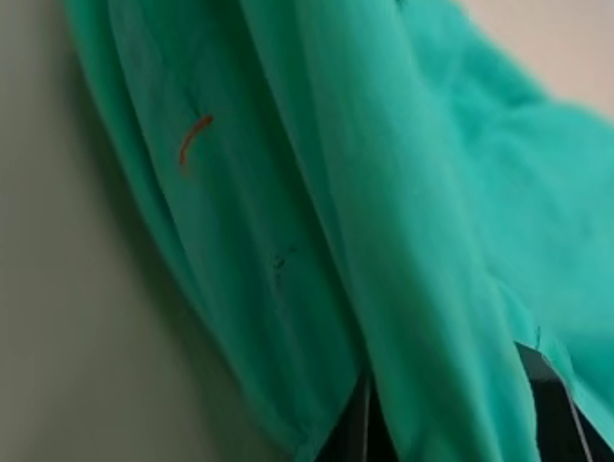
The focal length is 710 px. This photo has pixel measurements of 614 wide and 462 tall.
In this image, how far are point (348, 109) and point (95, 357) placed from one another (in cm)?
7.0

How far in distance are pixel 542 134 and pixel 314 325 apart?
225mm

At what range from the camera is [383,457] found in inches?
2.49

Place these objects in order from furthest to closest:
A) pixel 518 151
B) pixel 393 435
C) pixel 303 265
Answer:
pixel 518 151
pixel 303 265
pixel 393 435

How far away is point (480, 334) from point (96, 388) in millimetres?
75

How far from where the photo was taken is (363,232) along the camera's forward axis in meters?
0.070

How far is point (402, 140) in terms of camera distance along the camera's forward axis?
0.072 metres

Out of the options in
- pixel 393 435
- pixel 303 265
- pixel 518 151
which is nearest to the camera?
pixel 393 435

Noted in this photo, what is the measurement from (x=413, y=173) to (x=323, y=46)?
1.8cm

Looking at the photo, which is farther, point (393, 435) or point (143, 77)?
point (143, 77)

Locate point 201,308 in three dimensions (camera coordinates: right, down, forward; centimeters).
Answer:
(-1.8, 1.4, 13.1)

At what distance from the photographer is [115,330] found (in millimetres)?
127

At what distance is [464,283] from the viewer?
6.7cm

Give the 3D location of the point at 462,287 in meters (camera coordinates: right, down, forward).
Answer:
(0.015, 0.005, 0.066)

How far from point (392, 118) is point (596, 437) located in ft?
0.123

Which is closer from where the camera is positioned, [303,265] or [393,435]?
[393,435]

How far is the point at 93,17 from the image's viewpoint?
0.150 m

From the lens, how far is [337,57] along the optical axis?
3.01 inches

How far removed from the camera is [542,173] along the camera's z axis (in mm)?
279

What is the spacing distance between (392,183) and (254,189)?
48mm

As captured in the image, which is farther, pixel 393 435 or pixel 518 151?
pixel 518 151

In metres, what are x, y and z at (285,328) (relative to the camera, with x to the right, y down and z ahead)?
(-0.003, 0.015, 0.109)

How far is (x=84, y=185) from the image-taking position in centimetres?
14.3
